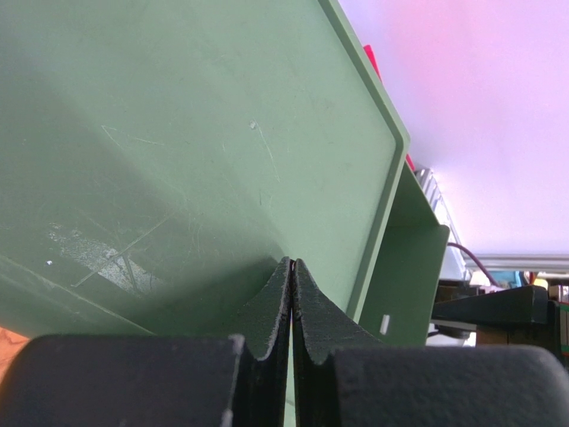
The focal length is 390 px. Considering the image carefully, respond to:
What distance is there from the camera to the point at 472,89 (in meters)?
0.660

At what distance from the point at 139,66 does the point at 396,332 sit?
0.768 feet

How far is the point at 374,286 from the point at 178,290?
21.0 cm

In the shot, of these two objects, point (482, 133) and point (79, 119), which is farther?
point (482, 133)

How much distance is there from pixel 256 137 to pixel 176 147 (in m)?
0.035

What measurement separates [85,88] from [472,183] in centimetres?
83.9

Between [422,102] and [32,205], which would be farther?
[422,102]

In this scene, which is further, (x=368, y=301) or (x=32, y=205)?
(x=368, y=301)

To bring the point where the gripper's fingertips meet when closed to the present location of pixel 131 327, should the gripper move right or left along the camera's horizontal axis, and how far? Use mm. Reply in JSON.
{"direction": "left", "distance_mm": 44}

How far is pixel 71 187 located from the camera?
9.4cm

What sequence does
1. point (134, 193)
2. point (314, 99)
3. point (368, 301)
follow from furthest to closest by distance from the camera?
point (368, 301)
point (314, 99)
point (134, 193)

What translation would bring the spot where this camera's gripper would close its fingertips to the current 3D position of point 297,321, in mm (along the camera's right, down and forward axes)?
(0, 4, -61)

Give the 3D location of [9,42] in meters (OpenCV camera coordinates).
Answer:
(-0.061, -0.037, 0.085)

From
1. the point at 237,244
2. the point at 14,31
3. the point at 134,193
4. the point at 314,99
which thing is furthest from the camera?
the point at 314,99

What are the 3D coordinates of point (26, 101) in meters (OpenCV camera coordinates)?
(-0.058, -0.025, 0.087)

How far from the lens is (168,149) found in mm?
115

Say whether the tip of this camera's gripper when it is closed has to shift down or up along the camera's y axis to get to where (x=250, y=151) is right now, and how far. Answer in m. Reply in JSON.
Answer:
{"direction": "up", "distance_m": 0.043}

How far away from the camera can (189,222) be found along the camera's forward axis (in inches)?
4.72

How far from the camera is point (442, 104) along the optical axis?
70.2 centimetres

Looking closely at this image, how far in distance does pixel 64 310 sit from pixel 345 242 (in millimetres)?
125

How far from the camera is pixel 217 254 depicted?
12.7cm

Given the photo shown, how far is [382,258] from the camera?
30.7cm

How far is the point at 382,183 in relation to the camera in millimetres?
217

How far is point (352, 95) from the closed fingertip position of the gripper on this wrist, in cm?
10.0

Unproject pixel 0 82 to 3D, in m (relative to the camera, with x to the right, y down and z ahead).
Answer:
(-0.061, -0.028, 0.084)

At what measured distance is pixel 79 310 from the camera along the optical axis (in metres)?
0.094

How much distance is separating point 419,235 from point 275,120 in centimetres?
19.5
